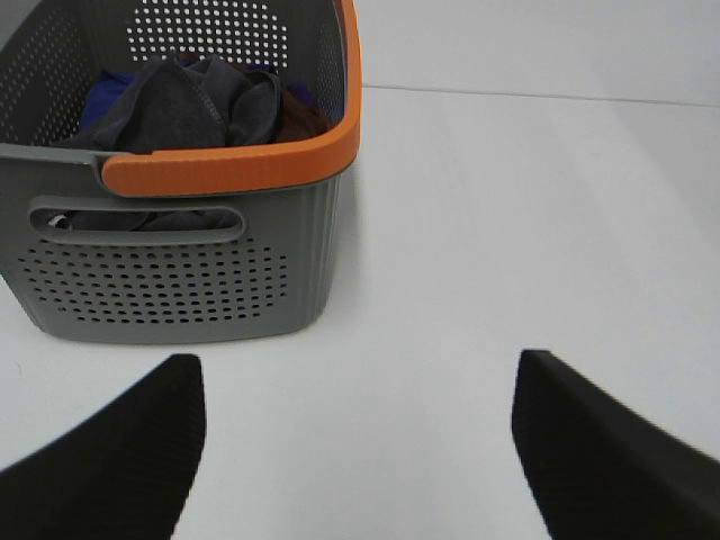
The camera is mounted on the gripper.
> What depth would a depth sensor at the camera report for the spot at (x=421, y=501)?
Close to 37.2 cm.
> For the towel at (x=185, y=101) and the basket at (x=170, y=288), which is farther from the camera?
The towel is the more distant one.
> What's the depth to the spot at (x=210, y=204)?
The spot at (x=210, y=204) sits about 31.7 cm away.
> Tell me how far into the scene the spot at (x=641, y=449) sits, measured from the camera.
It's roughly 8.0 cm from the lens.
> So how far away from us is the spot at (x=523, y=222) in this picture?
Depth: 57.5 cm.
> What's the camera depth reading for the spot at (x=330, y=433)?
Approximately 39.9 cm.
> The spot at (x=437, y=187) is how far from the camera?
It's about 60.3 cm away.
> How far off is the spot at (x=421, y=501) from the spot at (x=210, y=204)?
Looks like 23.7 cm.
